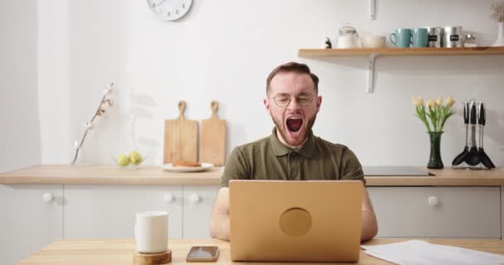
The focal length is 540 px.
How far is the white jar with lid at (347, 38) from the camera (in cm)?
310.2
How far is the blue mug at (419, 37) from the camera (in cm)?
306.1
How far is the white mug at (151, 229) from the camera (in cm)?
134.3
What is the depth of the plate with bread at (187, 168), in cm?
294.8
